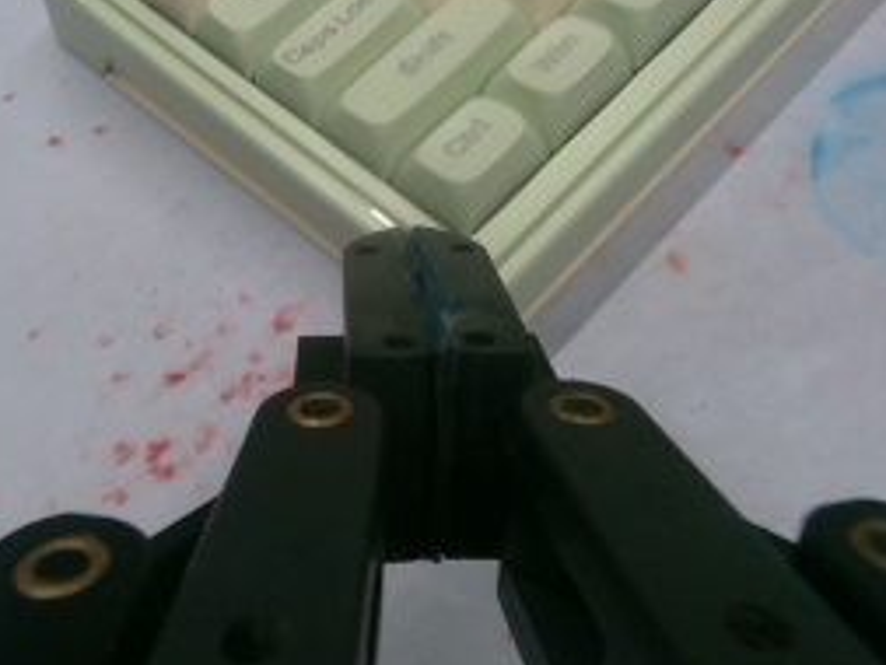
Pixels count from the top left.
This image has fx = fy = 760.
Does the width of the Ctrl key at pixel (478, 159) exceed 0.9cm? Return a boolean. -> True
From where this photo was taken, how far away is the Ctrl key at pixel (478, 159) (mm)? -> About 126mm
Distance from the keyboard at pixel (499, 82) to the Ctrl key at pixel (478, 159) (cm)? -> About 1.9cm
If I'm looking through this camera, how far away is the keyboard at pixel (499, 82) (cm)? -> About 13.5cm
